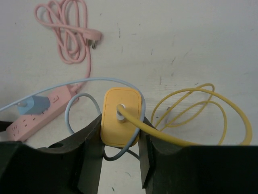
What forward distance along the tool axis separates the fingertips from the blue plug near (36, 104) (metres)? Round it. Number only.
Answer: 0.11
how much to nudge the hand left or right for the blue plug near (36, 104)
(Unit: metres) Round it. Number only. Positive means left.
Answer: +0.18
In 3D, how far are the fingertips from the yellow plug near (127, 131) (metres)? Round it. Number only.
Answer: 0.04
